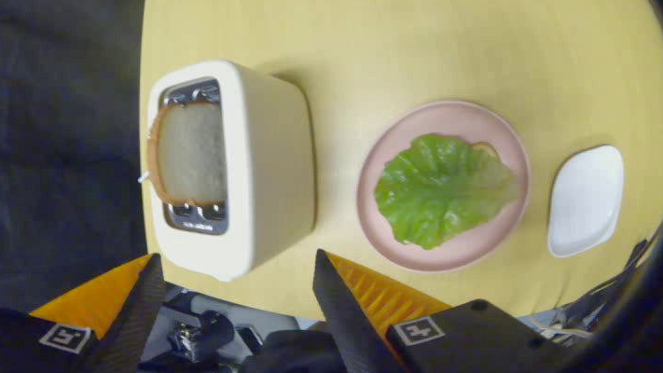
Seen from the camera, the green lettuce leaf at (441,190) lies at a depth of 33.0 centimetres.
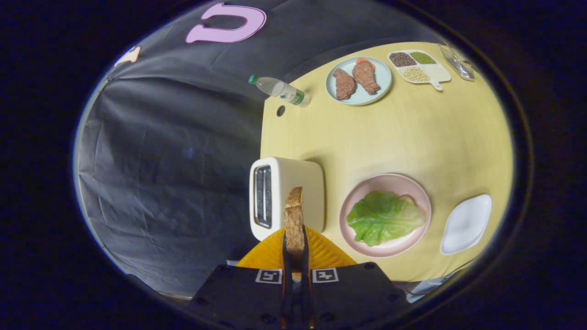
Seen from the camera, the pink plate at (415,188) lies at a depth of 22.8 centimetres.
